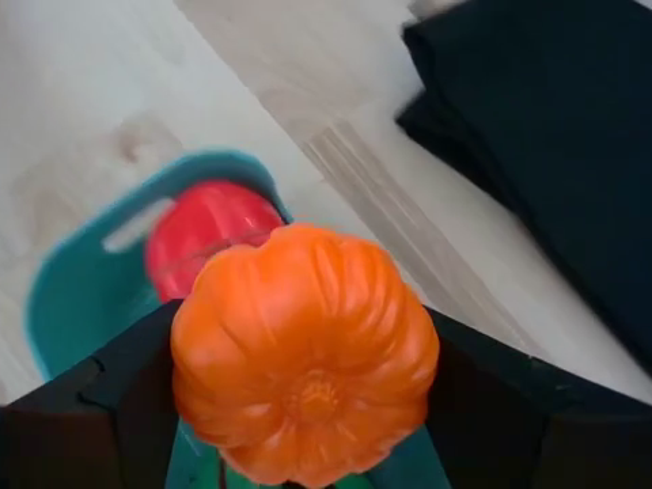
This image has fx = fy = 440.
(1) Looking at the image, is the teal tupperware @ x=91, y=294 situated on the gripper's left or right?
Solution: Going by the photo, left.
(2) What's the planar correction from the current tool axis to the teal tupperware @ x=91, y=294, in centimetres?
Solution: You'd move 7.9cm to the left and 2.1cm down.
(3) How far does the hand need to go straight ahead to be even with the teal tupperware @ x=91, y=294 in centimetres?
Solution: 6.1cm along the approach axis.
